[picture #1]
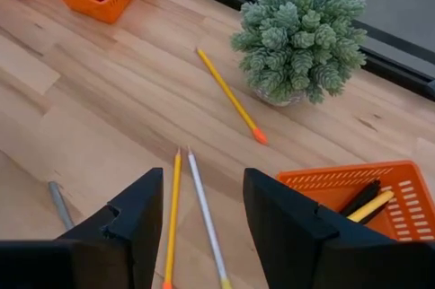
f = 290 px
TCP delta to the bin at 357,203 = Right: 19.2 cm, down: 14.0 cm, forward: 18.4 cm.
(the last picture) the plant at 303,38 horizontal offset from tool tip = Right: 11.3 cm.
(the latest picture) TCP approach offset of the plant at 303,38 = 20.8 cm.
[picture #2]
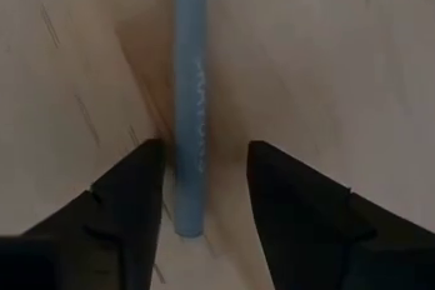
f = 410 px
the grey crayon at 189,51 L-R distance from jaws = Left: 0.7 cm.
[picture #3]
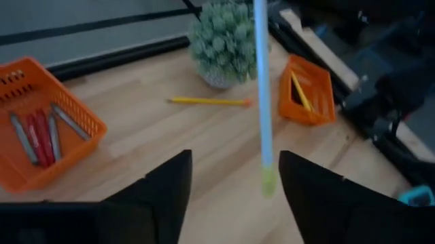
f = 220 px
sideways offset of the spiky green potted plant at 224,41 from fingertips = Left: 0.2 cm.
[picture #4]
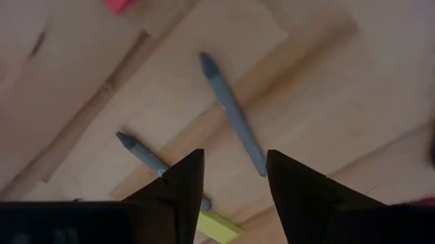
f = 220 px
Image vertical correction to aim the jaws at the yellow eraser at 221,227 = Down.
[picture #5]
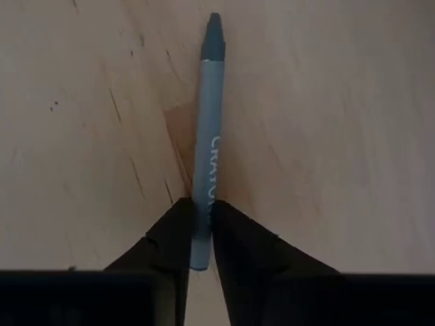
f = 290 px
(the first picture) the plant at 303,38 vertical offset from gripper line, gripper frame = Up: 3.9 cm.
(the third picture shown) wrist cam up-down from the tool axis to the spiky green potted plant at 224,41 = Up: 6.0 cm.
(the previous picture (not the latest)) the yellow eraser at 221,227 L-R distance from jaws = Left: 0.8 cm.
